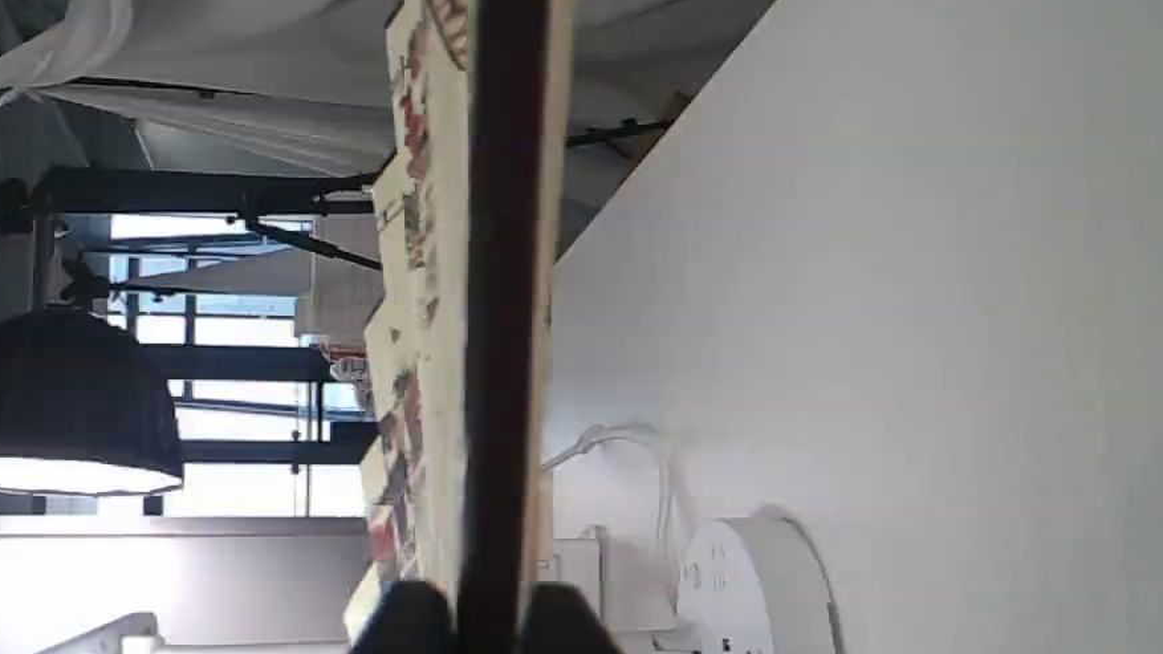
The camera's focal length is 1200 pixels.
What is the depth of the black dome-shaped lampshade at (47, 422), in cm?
350.9
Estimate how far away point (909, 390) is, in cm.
48.1
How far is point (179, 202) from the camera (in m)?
2.873
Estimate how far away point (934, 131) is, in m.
0.471
